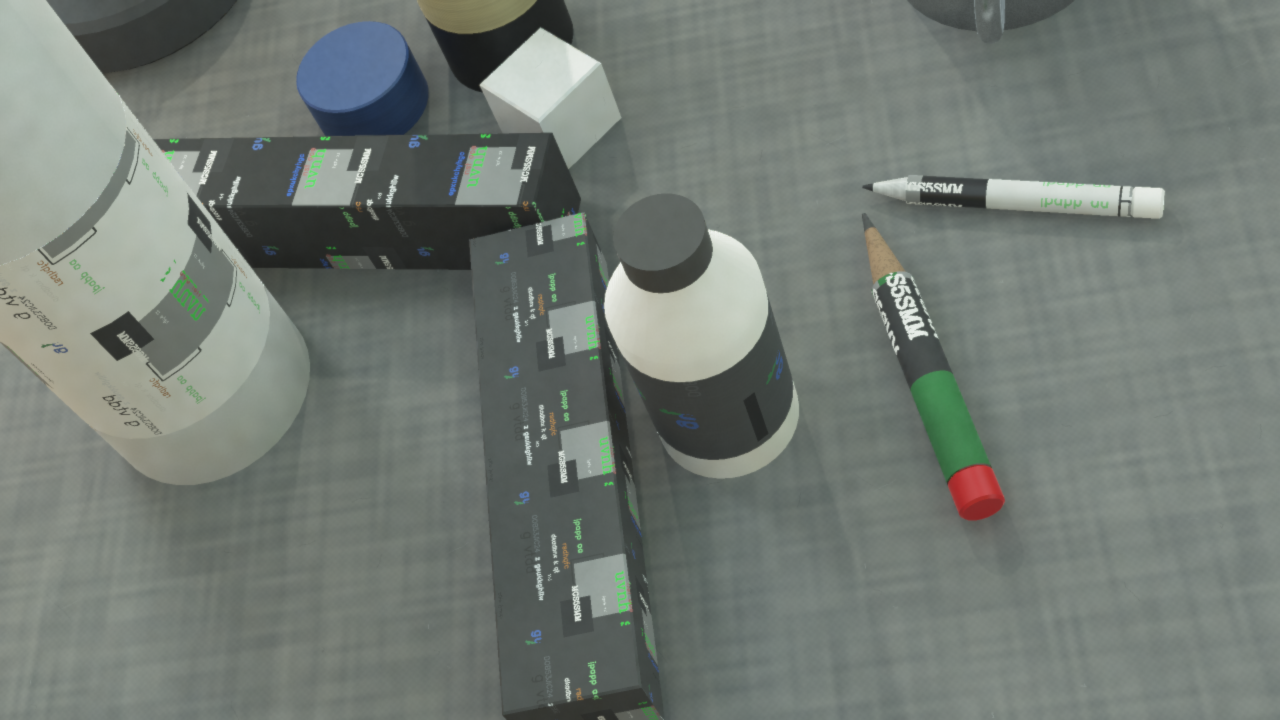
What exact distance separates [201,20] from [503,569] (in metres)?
0.366

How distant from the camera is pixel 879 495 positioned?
0.577m

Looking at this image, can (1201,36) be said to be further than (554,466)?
Yes

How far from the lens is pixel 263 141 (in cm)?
67.6

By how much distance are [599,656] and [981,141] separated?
0.877 ft

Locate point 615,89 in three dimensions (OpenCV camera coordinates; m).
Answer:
(-0.011, -0.119, 0.708)

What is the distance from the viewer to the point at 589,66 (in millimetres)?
667

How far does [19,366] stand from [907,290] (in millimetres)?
388

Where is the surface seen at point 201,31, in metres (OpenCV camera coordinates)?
(-0.214, -0.160, 0.783)

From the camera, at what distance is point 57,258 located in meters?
0.527

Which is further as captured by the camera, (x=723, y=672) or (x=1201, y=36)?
(x=1201, y=36)

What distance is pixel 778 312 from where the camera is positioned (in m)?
0.628

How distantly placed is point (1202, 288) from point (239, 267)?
0.361 meters

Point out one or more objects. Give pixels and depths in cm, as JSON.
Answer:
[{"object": "block", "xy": [552, 95], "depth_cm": 66.4}, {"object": "marker", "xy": [932, 383], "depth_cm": 57.7}]

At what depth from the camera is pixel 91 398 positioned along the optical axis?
59.2cm

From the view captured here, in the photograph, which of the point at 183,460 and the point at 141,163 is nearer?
the point at 141,163

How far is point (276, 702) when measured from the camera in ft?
1.936

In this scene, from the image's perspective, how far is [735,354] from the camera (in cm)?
53.2
